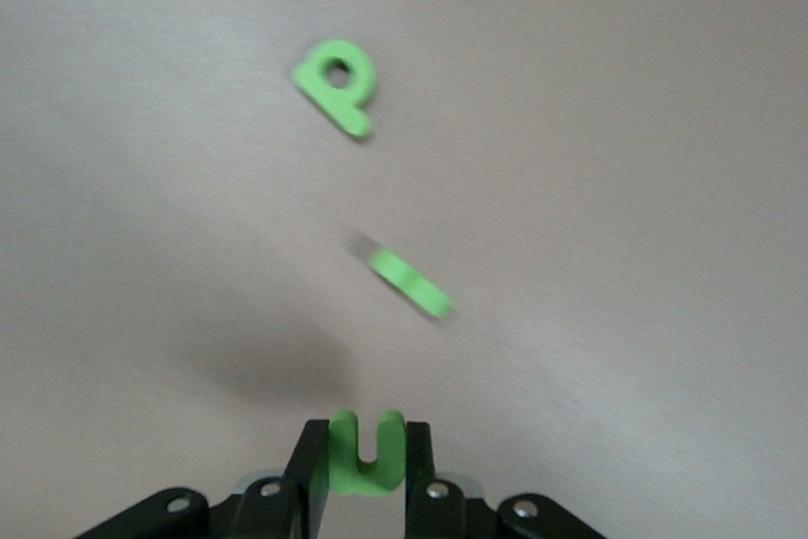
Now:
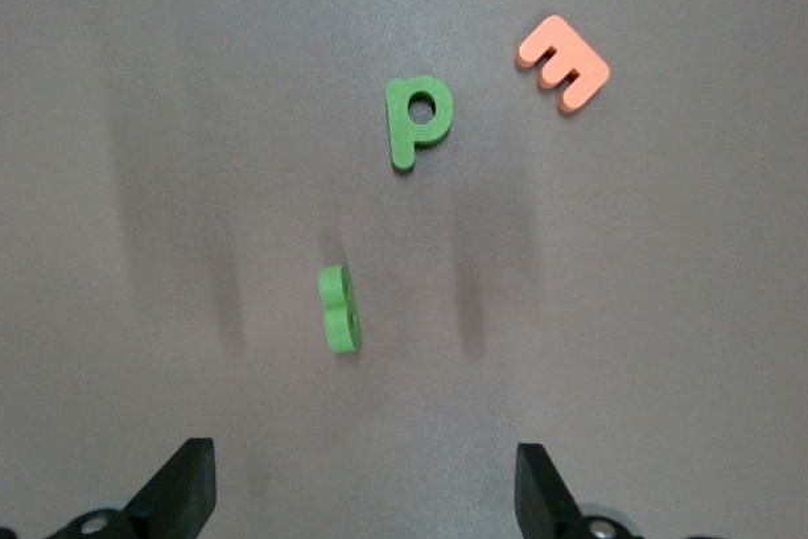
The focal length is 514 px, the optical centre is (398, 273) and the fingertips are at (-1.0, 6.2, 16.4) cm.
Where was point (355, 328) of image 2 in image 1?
[436, 286]
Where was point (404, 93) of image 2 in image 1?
[312, 72]
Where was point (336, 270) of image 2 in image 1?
[385, 255]
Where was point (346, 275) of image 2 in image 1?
[394, 252]
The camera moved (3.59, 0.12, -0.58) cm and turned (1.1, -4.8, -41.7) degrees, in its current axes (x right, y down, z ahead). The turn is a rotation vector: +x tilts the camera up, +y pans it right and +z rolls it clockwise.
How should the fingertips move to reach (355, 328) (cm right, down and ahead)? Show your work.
Match in image 1: (436, 286)
Lens distortion: small
Without the rotation = (436, 286) rotated by (-1.1, 4.8, 41.7) degrees = (454, 332)
Parallax in x = 454 − 355 = 99 px
Pixels from centre = 454 − 398 = 56 px
Depth = (focal length × move right − pixels from centre × move ahead) / parallax = (514 × 3.59 − 56 × (-0.58)) / 99 = (1845.26 − (-32.48)) / 99 = 1877.74 / 99 = 19.0 cm
Right of the camera = (x − centre x) × depth / focal length = (355 − 398) × 19.0 / 514 = -1.6 cm
Down from the camera = (y − centre y) × depth / focal length = (328 − 273) × 19.0 / 514 = 2.0 cm
Offset = (right, down, depth) − fingertips = (-1.6, 2.0, 19.0) − (-1.0, 6.2, 16.4) = (-0.6, -4.2, 2.6) cm
If I closed now, would that point be between the fingertips? no
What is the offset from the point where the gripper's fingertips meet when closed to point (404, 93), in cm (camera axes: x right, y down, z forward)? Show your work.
Match in image 1: (312, 72)
Lens distortion: small
Without the rotation = (312, 72) rotated by (-1.1, 4.8, 41.7) degrees = (503, 91)
Parallax in x = 503 − 404 = 99 px
Pixels from centre = 503 − 398 = 105 px
Depth = (focal length × move right − pixels from centre × move ahead) / parallax = (514 × 3.59 − 105 × (-0.58)) / 99 = (1845.26 − (-60.9)) / 99 = 1906.16 / 99 = 19.3 cm
Right of the camera = (x − centre x) × depth / focal length = (404 − 398) × 19.3 / 514 = 0.2 cm
Down from the camera = (y − centre y) × depth / focal length = (93 − 273) × 19.3 / 514 = -6.8 cm
Offset = (right, down, depth) − fingertips = (0.2, -6.8, 19.3) − (-1.0, 6.2, 16.4) = (1.2, -13.0, 2.9) cm
If I closed now, would that point be between the fingertips? no
